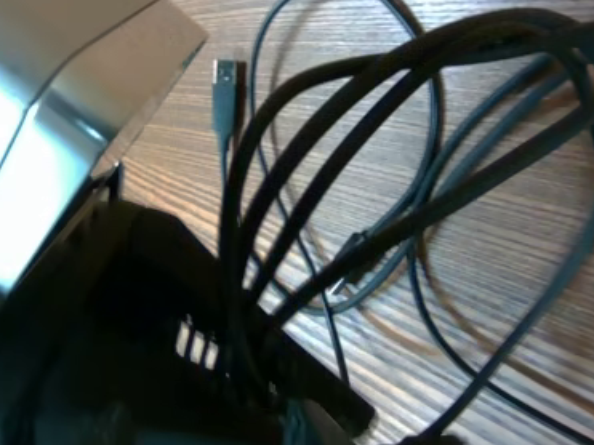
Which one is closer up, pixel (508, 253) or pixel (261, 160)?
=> Pixel (508, 253).
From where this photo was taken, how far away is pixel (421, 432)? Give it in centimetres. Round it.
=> 23 centimetres.
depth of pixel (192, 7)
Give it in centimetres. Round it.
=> 30 centimetres.
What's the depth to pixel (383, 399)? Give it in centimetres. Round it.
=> 25 centimetres.
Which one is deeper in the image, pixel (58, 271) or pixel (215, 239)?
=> Pixel (215, 239).
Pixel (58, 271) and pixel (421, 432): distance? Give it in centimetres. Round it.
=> 18 centimetres.
